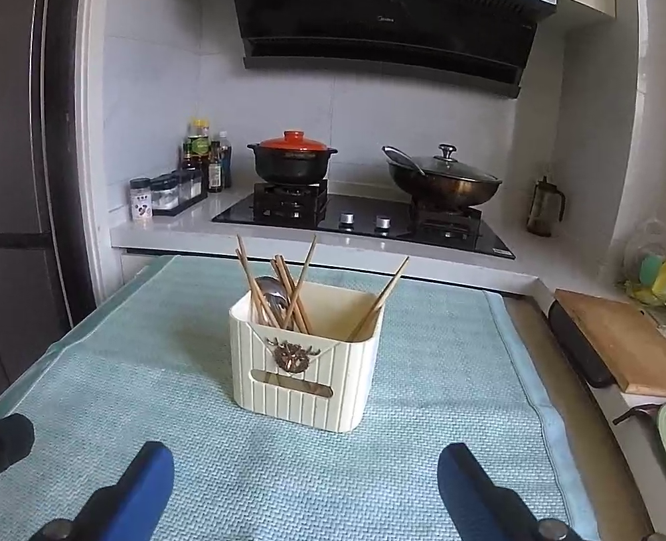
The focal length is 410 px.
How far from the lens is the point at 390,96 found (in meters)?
1.28

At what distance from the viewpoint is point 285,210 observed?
3.621 feet

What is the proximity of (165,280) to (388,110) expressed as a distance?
3.030 ft

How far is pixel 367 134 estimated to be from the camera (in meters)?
1.34

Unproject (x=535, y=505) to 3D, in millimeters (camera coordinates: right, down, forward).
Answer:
(229, 244, 351)

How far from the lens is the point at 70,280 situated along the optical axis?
92.1 cm

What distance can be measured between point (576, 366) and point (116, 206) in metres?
1.08

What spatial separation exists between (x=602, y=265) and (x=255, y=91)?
47.19 inches

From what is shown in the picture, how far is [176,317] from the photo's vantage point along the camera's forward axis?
661 millimetres

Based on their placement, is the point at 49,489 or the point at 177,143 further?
the point at 177,143

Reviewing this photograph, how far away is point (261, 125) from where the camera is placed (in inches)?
53.49

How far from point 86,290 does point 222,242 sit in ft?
1.31

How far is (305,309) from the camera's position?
1.732 feet

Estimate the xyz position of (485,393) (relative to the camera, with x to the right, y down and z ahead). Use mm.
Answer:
(221, 170, 539)

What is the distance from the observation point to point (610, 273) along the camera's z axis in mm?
886

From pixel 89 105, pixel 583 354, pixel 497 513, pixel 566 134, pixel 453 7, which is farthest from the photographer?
pixel 566 134

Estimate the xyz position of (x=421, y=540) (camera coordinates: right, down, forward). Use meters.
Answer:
(0.088, 0.248, 0.316)

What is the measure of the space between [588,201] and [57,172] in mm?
1403

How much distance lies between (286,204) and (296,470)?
2.705 feet

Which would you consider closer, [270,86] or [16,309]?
[16,309]

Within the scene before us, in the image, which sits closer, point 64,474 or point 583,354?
point 64,474

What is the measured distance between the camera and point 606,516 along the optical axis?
0.33 m

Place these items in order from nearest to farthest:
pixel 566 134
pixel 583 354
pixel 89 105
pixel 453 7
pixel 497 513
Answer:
pixel 497 513 < pixel 583 354 < pixel 89 105 < pixel 453 7 < pixel 566 134
